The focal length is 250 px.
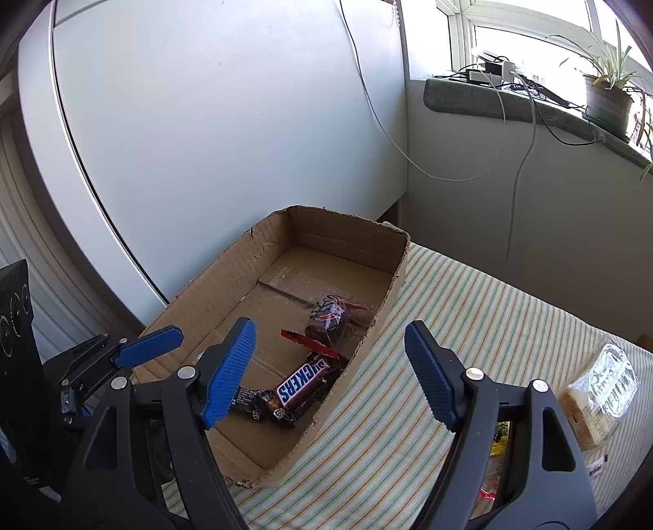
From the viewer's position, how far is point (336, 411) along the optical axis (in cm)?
18.0

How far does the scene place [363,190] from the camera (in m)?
0.495

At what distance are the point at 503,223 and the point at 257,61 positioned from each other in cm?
59.4

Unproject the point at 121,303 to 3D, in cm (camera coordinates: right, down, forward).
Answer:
(-22.0, 4.9, 19.8)

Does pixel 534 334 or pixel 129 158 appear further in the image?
pixel 534 334

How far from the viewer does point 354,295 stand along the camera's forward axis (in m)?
0.265

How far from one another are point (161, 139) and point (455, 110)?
21.53 inches

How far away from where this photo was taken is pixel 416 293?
0.851 feet

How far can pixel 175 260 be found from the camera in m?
0.246

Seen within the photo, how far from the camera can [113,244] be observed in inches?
6.97

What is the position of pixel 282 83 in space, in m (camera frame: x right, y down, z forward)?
(-0.058, -0.222, 0.262)

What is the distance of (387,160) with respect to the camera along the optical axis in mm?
526

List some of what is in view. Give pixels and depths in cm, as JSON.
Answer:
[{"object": "red packet", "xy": [331, 318], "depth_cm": 20.3}, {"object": "striped cloth", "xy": [469, 310], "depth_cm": 22.9}]

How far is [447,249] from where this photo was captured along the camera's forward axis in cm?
66.2

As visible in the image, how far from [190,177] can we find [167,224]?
0.056 meters

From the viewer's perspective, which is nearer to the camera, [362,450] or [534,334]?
[362,450]

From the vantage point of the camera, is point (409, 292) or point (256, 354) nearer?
point (256, 354)

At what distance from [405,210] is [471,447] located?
710 mm
